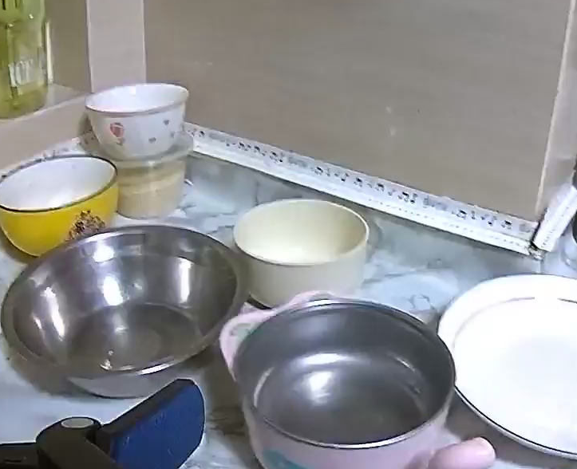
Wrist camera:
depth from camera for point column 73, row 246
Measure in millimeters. 479
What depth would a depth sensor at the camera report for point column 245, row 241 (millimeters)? 516
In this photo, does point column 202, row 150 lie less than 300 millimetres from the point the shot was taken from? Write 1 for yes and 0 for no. 0
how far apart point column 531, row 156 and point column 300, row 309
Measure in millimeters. 230
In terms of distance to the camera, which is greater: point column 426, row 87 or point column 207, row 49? point column 207, row 49
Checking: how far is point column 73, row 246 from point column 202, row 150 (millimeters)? 227
